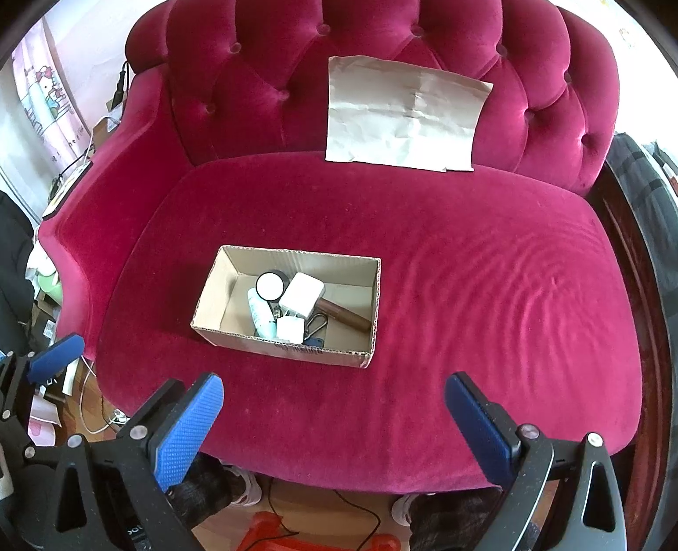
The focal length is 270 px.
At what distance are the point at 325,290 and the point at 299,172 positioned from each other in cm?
27.0

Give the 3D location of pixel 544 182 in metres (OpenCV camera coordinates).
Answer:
(0.488, -0.232, 0.477)

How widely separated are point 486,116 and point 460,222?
26.0cm

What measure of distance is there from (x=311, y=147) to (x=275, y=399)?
0.50 m

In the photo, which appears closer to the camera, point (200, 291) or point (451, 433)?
point (451, 433)

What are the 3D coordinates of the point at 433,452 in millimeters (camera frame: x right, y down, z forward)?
(115, 209, 258)

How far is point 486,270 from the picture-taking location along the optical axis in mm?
368

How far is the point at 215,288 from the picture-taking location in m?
0.33

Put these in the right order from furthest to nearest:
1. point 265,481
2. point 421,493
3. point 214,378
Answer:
1. point 265,481
2. point 421,493
3. point 214,378

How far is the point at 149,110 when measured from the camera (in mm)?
414

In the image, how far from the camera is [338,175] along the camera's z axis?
48.5 centimetres

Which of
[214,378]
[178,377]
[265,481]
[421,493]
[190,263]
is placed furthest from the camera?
[265,481]

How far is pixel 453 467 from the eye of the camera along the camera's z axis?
0.24 metres

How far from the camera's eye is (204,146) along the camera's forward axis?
557 mm

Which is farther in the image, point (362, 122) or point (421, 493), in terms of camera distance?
point (362, 122)

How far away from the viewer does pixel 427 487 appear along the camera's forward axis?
0.25 metres

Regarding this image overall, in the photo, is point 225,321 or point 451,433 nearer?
point 451,433

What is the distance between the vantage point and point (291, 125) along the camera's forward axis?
20.19 inches

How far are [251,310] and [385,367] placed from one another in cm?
18.4

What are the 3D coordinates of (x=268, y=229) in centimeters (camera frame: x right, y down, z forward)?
(-11.5, -7.7, 42.9)

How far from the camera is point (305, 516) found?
1.547ft

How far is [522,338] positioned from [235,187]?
568 mm

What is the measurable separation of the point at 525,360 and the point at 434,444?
174 mm
